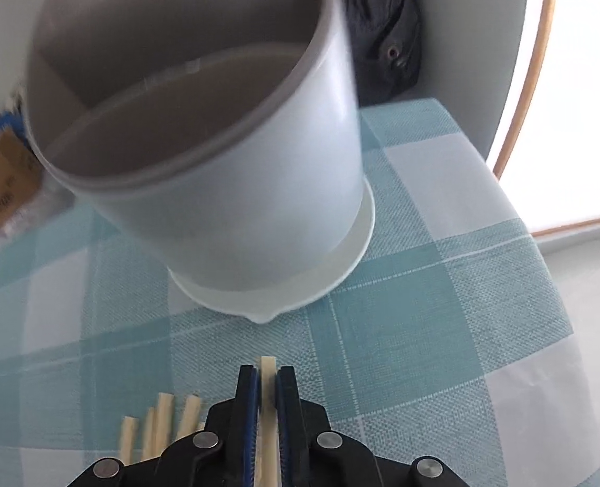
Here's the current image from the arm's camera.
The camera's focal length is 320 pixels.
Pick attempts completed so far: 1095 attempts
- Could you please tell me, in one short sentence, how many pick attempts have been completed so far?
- So far, 1095 pick attempts have been completed.
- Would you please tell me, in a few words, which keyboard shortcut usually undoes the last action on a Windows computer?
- Ctrl + Z
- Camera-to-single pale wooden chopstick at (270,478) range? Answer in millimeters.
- 100 mm
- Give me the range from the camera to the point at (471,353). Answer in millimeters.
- 124 mm
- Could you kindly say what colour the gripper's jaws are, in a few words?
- Mostly black
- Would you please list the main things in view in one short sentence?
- I can see a round container on a saucer-like base, several pale sticks, a checked cloth, a black gripper and a dark item in the background.
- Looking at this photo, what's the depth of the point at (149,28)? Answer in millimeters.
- 91 mm
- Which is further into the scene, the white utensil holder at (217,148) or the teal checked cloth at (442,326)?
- the teal checked cloth
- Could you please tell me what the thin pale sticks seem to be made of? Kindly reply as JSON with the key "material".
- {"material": "wood"}
